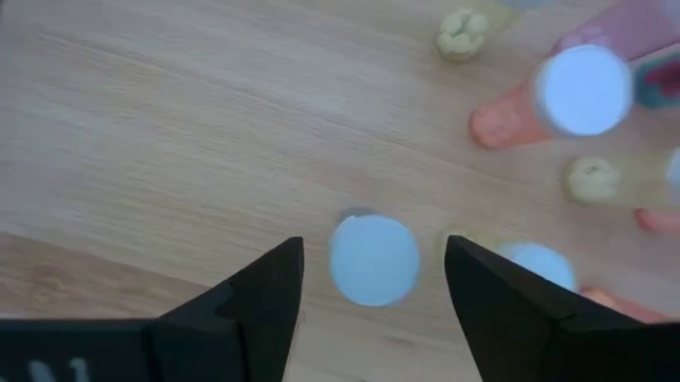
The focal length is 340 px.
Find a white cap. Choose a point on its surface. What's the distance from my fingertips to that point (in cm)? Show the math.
Where the fingertips would meet: pixel (374, 251), depth ≈ 10.9 cm
White cap: pixel (584, 79), depth ≈ 9.7 cm
Forward = object depth - fingertip depth = 9.7 - 10.9 = -1.2 cm
Right of the fingertips ≈ 5.9 cm
Down from the fingertips ≈ -5.1 cm
Distance = √(forward² + right² + down²) = √((-1.2)² + 5.9² + (-5.1)²) = 7.9 cm
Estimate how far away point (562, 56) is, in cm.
9.8
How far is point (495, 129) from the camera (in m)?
0.145
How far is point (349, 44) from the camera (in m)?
0.161
